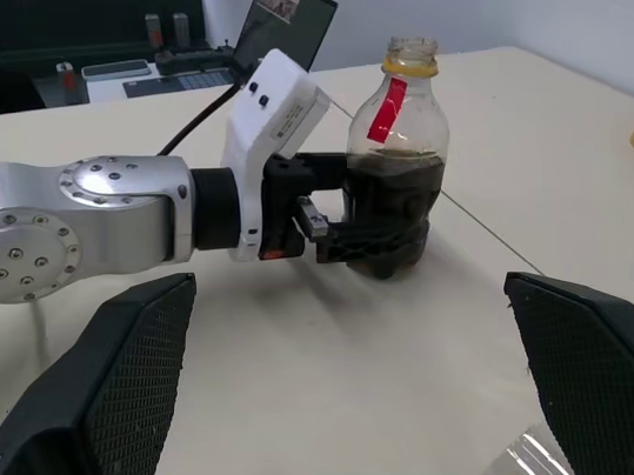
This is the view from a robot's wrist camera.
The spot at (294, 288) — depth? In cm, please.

~32.1 cm

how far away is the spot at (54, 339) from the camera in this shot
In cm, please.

~28.0 cm

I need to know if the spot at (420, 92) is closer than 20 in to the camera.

yes

